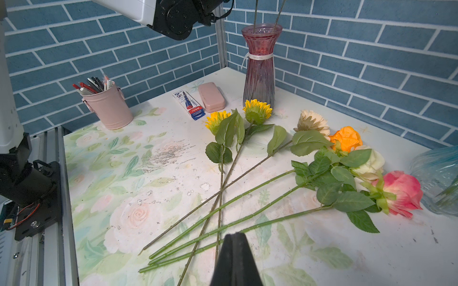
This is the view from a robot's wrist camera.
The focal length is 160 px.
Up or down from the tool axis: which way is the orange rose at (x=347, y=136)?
It's down.
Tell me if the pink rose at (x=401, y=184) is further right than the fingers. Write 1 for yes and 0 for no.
1
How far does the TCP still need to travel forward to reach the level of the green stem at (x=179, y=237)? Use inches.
Something like 5.1 inches.
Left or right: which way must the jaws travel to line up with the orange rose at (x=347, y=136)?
From what I can see, right.
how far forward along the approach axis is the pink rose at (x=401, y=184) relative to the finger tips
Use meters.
Close to 0.163 meters.
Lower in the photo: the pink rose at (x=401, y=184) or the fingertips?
In the photo, the fingertips appear lower than the pink rose at (x=401, y=184).
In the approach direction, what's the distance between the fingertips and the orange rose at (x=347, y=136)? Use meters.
Around 0.277 meters to go.
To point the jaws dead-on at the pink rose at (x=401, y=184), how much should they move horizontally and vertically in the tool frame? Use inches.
Aligning the claw with the pink rose at (x=401, y=184) in the gripper frame takes 11.5 inches to the right and 3.4 inches down.
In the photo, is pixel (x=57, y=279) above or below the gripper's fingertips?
Pixel (x=57, y=279) appears below the gripper's fingertips in the photo.
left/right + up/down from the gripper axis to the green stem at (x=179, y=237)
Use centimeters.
Go 9.7 centimeters to the left and 17.8 centimeters down.
